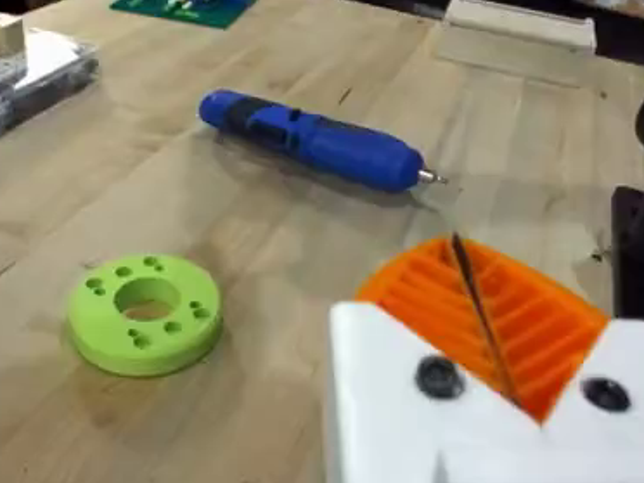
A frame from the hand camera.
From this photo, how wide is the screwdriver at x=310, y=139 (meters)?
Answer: 0.044 meters
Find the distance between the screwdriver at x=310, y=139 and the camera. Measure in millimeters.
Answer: 529 millimeters
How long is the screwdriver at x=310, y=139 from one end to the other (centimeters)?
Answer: 22.6 centimeters
